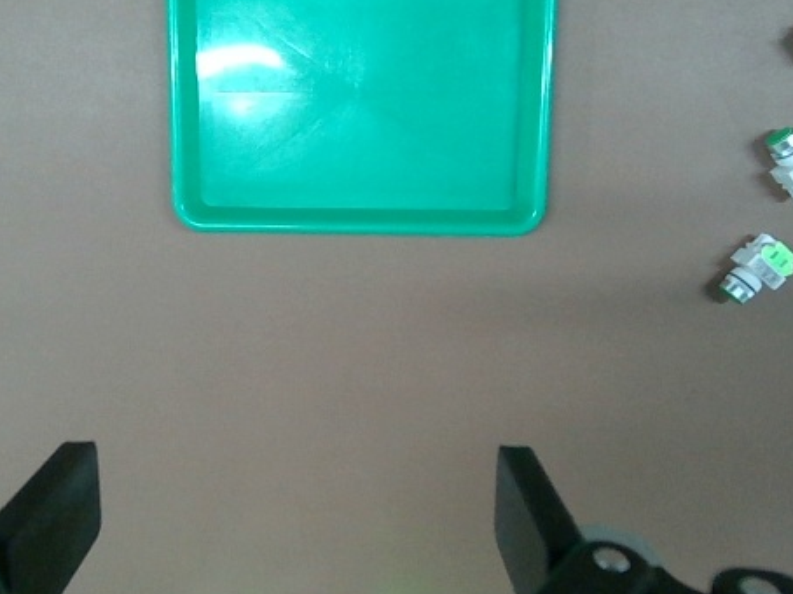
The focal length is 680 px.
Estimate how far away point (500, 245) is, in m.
0.637
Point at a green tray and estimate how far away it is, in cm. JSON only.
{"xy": [364, 84], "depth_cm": 61.8}
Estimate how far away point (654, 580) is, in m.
0.102
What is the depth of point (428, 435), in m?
0.672
